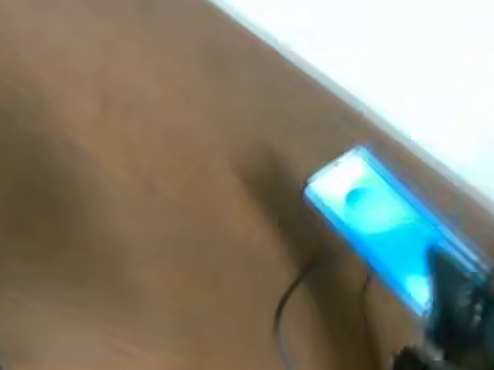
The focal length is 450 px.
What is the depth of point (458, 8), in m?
0.625
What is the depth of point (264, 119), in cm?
60.9
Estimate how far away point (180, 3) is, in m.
0.589
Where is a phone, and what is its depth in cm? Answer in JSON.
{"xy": [357, 192], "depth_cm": 39.0}
